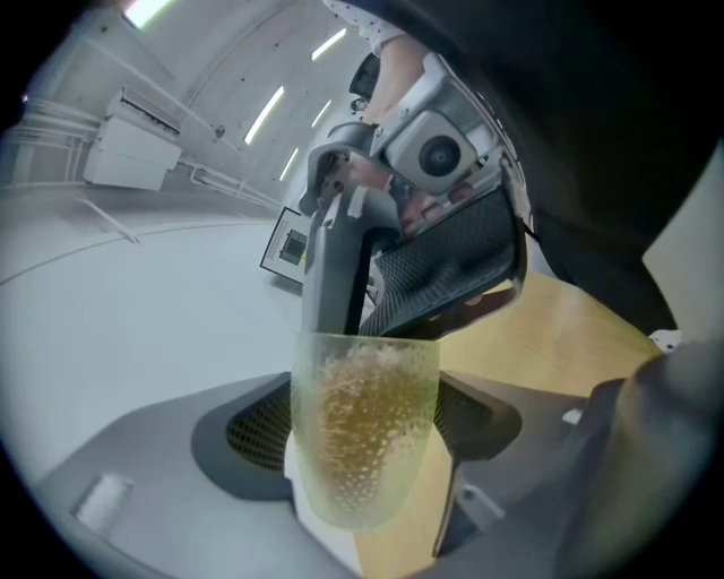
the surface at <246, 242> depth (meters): 1.67
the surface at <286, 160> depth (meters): 4.52
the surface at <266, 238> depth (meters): 2.38
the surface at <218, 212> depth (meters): 2.33
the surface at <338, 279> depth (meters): 0.10
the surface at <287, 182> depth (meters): 4.89
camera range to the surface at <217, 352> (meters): 0.47
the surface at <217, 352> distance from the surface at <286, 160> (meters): 6.33
